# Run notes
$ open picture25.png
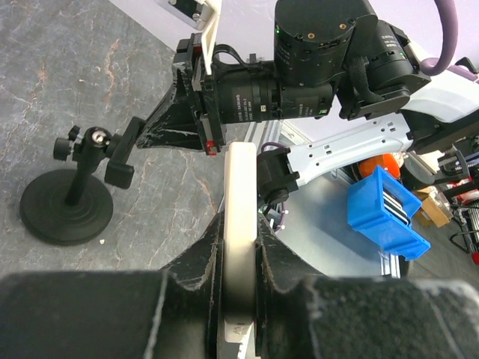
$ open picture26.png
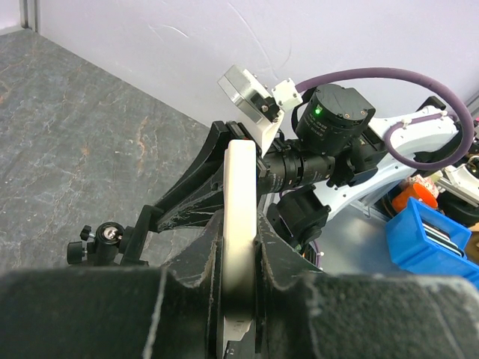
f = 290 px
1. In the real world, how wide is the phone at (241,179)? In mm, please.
Roughly 11 millimetres
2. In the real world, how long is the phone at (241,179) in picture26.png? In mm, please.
Roughly 77 millimetres
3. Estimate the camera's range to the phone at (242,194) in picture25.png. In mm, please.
Roughly 111 millimetres
